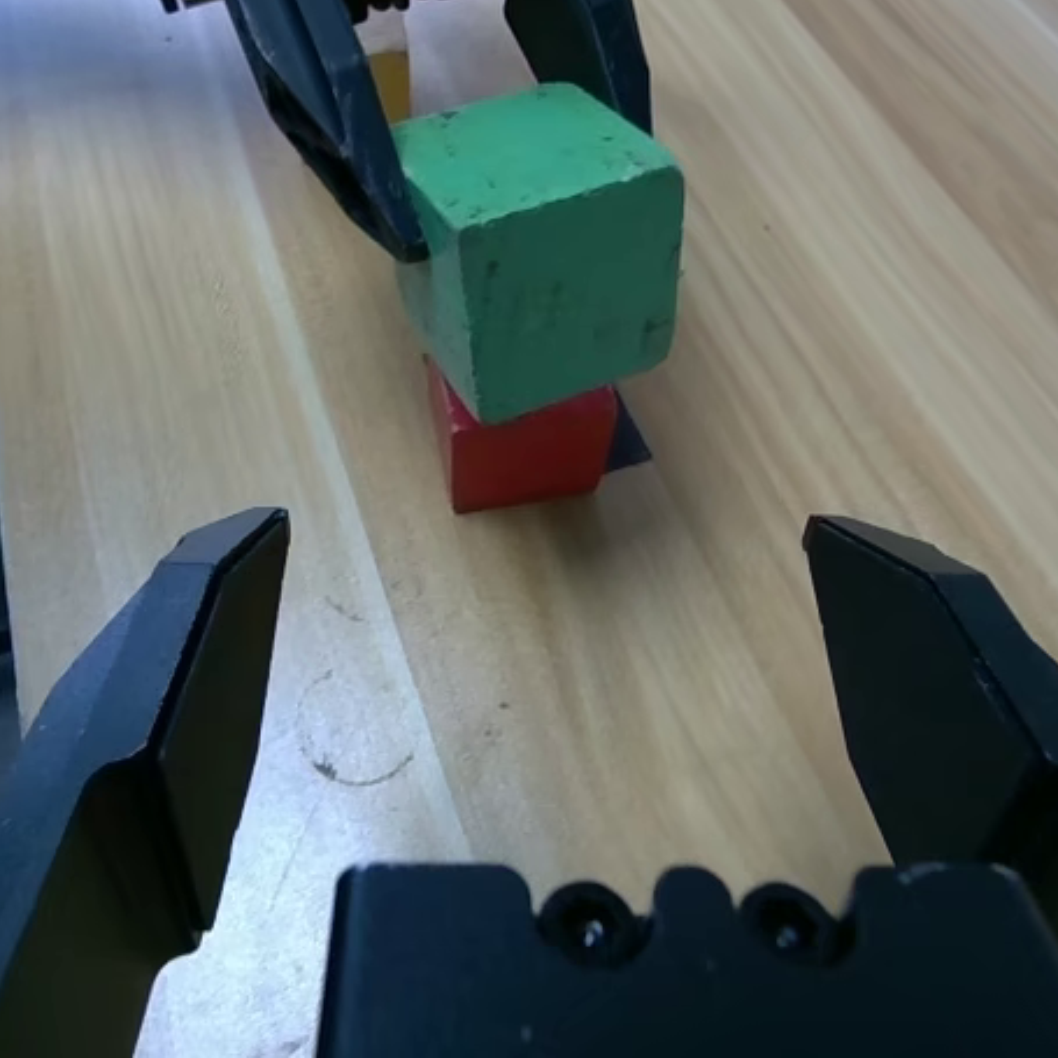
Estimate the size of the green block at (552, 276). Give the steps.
Real size ≈ 5.5 cm
Endpoints: (506, 98), (583, 392)
Apparent size = √((583 - 506)² + (392 - 98)²) = 304 px
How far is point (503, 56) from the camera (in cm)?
33.9
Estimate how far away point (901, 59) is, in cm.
33.9
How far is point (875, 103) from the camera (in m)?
0.327
